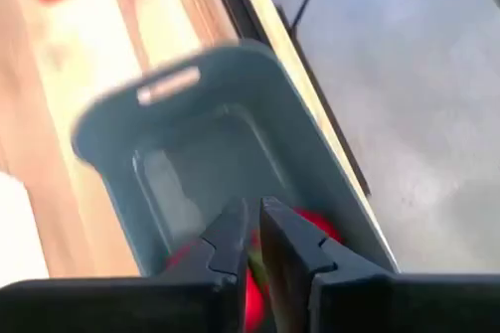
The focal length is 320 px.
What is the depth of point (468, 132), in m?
1.237
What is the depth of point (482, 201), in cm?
118.0
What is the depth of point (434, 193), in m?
1.185
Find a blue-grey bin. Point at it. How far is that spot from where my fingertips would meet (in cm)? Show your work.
Where the fingertips would meet: at (258, 209), depth ≈ 10.9 cm
Blue-grey bin: at (218, 144), depth ≈ 27.1 cm
Forward = object depth - fingertip depth = 27.1 - 10.9 = 16.2 cm
Right of the fingertips ≈ -1.8 cm
Down from the fingertips ≈ -2.7 cm
Total distance = sqrt(forward^2 + right^2 + down^2) = sqrt(16.2^2 + (-1.8)^2 + (-2.7)^2) = 16.5 cm
